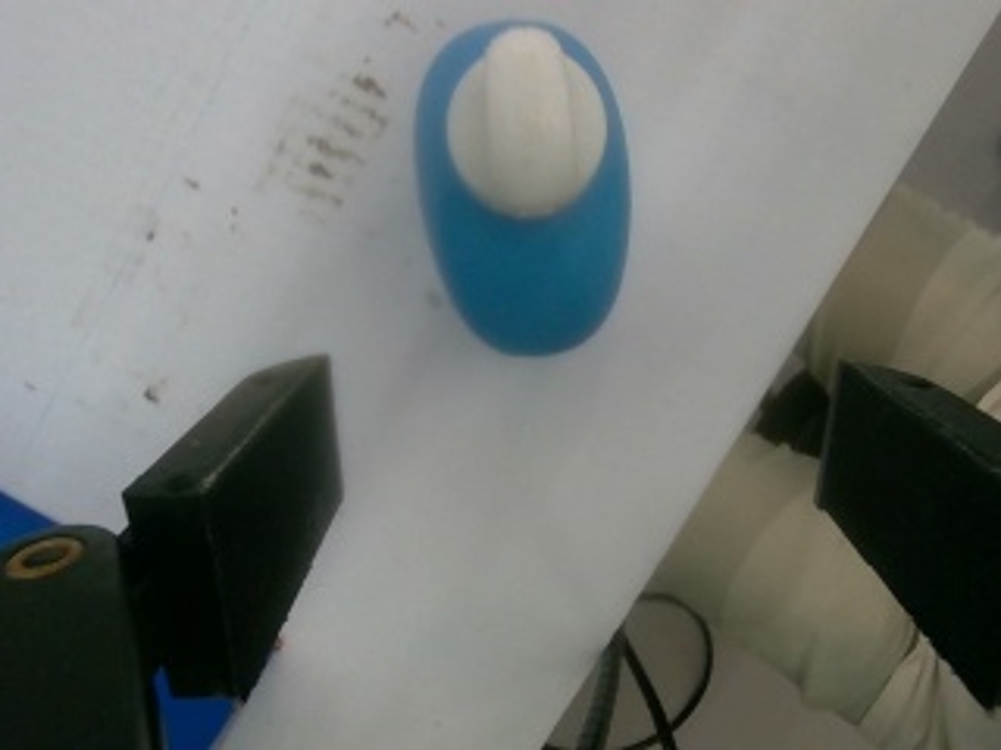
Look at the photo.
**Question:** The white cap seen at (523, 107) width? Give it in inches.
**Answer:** From the image, the width of the white cap seen at (523, 107) is estimated at 1.2in.

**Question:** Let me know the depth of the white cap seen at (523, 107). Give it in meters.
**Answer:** The white cap seen at (523, 107) lies at roughly 0.129m from the camera.

